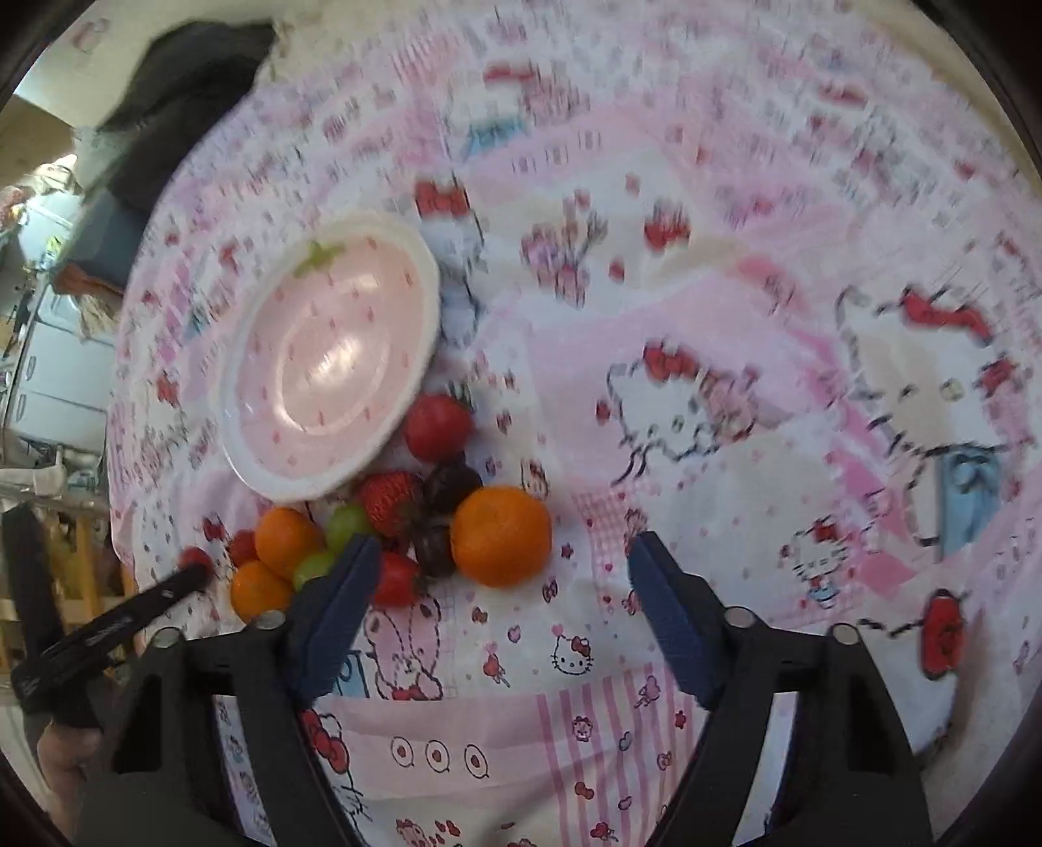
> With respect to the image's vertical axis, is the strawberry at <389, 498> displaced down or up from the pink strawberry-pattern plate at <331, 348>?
down
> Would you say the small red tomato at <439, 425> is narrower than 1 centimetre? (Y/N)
N
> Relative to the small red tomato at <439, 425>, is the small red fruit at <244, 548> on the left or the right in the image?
left
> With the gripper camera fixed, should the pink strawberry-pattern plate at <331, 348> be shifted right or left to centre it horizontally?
right
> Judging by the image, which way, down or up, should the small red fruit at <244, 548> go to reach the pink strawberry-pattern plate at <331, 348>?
up
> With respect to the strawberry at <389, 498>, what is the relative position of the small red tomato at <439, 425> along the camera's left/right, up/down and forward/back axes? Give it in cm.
right by 2.4 centimetres, up by 3.4 centimetres, forward by 0.2 centimetres
